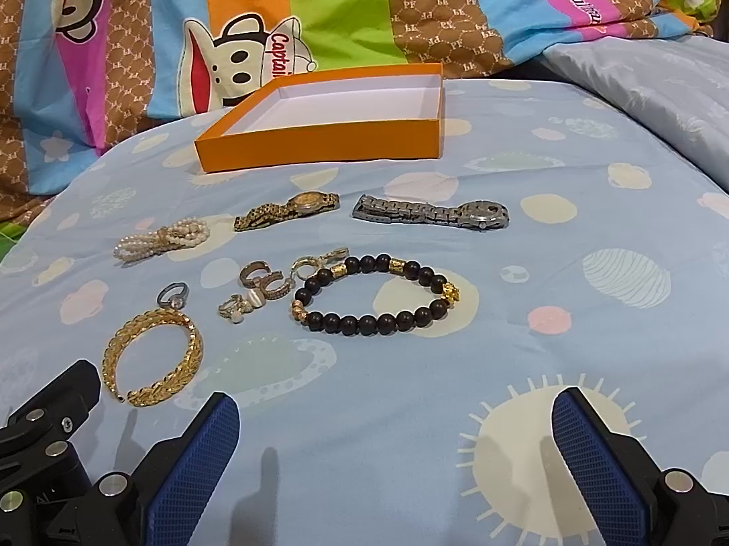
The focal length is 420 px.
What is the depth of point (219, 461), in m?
0.10
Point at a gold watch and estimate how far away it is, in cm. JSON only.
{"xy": [302, 204], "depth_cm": 25.8}
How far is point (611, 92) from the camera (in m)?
0.38
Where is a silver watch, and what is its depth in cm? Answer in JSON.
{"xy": [478, 214], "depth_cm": 23.7}
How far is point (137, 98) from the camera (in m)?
0.53
